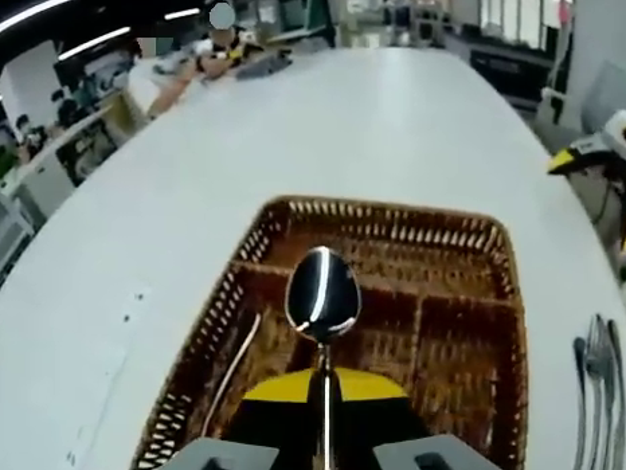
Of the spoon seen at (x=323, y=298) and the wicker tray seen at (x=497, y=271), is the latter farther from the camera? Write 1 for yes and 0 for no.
1

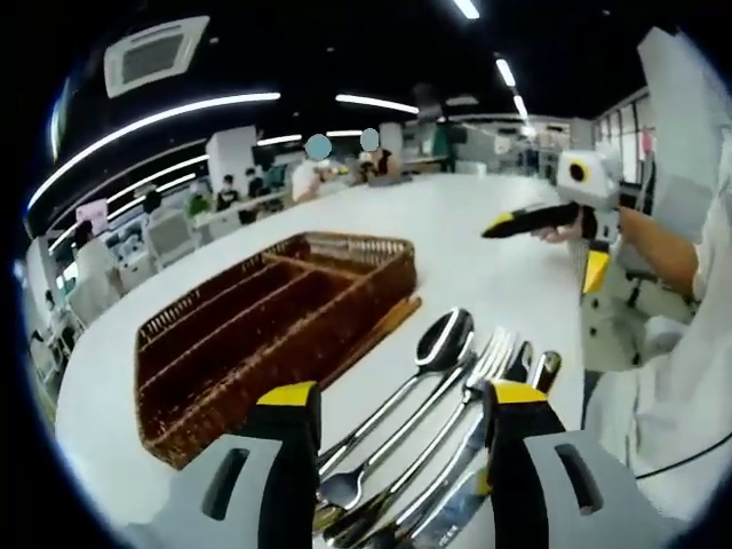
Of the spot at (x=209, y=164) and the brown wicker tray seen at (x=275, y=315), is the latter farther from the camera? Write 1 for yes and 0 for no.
0

